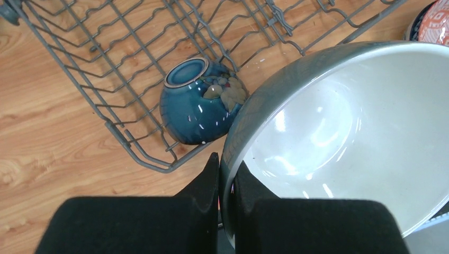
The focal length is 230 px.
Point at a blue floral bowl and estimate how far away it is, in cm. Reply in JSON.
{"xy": [205, 93], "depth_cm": 25.8}
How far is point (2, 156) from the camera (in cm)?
36.1
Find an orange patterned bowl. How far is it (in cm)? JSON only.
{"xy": [434, 28], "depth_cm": 35.6}
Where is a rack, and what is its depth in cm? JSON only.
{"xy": [116, 42], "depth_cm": 35.9}
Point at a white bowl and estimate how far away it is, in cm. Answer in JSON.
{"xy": [339, 136], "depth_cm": 18.4}
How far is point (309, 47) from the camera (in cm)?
37.6
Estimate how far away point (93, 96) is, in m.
0.363
